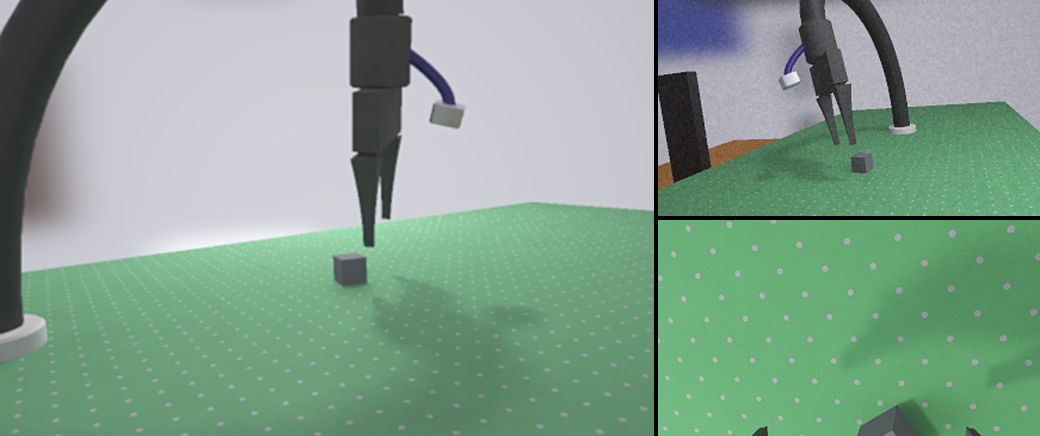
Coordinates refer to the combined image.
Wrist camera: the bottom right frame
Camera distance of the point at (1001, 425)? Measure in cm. Somewhere near 19.1 cm.
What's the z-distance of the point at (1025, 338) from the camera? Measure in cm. It's 17.6 cm away.
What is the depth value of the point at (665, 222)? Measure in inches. That's 8.6 in.
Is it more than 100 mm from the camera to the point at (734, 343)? Yes
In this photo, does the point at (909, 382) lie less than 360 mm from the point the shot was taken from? Yes
